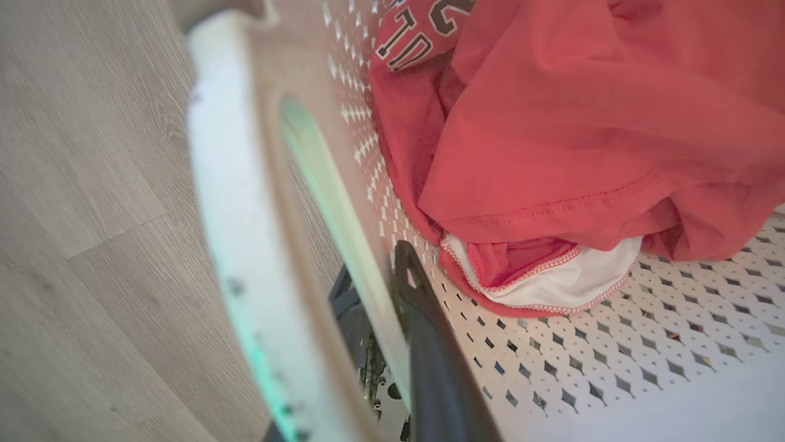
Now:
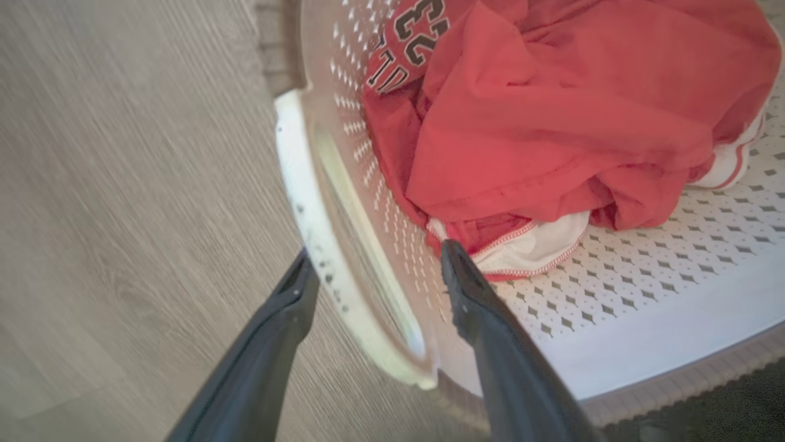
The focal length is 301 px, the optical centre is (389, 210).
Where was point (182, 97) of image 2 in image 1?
out of view
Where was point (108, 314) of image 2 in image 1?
[159, 154]
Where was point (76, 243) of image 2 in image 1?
[141, 95]
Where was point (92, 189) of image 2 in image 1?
[159, 53]
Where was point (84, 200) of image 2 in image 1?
[152, 61]
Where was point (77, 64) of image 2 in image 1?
out of view
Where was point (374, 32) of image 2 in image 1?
out of view
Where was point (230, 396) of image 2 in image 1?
on the gripper
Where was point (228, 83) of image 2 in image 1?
out of view
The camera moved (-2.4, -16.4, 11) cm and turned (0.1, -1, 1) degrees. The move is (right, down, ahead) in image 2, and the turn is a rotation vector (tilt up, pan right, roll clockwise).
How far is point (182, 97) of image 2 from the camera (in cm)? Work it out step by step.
In image 1: out of view, so can't triangulate
Depth ≈ 22.4 cm
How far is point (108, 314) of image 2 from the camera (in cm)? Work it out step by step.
In image 1: (159, 154)
Lens distortion: too large to triangulate
Depth ≈ 27.4 cm
